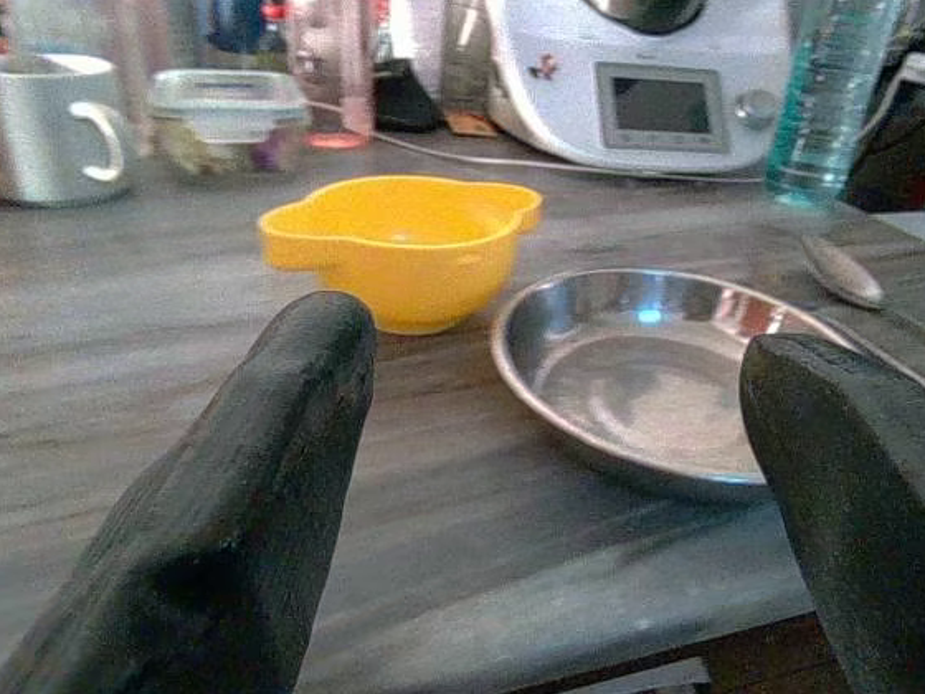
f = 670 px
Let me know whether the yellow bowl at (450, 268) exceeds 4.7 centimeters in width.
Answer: yes
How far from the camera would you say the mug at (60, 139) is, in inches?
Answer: 17
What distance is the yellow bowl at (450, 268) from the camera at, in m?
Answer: 0.29
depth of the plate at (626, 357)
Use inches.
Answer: 12
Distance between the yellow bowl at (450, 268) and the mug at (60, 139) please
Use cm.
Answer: 30
